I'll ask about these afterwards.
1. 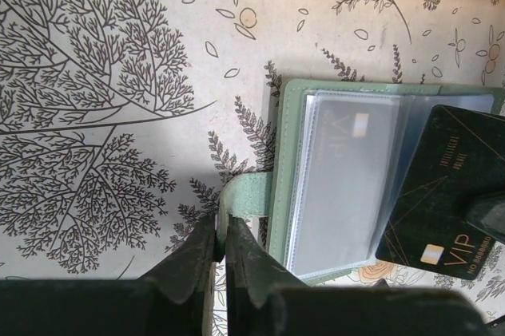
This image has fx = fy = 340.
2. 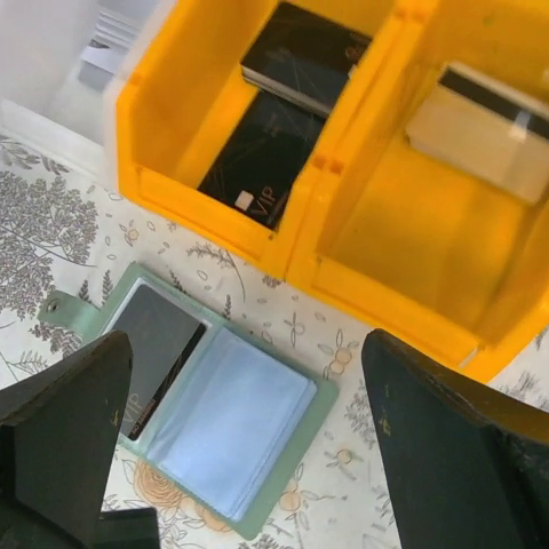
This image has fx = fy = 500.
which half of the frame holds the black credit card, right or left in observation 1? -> right
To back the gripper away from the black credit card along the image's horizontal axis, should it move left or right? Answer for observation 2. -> right
